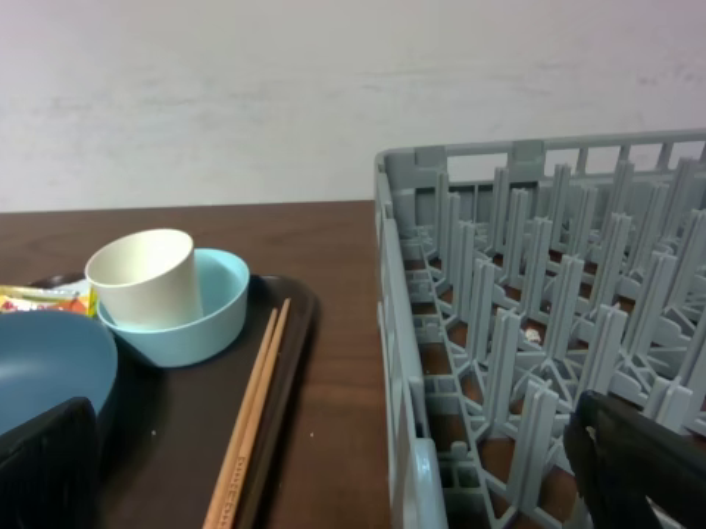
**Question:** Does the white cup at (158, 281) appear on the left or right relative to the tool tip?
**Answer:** left

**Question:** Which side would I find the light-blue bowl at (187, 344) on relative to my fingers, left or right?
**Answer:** Left!

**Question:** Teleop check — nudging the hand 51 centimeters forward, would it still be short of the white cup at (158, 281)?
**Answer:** no

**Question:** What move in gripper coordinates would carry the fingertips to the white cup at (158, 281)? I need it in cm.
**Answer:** Move the gripper 11 centimeters left, 7 centimeters down and 22 centimeters forward.

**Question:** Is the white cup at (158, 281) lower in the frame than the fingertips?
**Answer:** No.

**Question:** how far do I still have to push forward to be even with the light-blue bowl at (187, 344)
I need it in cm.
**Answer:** It's 22 centimeters.

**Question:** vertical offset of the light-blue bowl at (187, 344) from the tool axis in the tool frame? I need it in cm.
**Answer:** The gripper should go 13 centimeters down.

